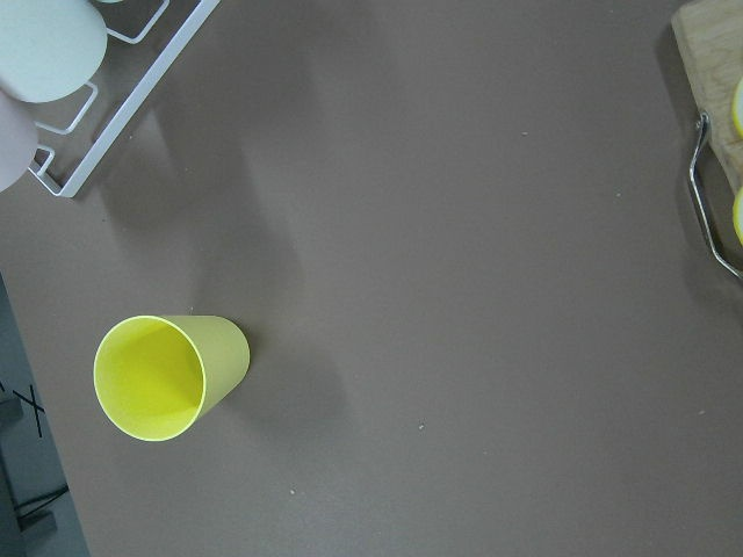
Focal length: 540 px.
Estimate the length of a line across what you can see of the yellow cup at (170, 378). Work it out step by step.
Real size: about 9.5 cm
Opposite edges: (93, 378), (243, 378)
Size in the image = 243 - 93 = 150 px
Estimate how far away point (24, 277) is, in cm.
43.8
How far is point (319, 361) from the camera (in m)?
0.385
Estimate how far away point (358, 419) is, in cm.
38.1
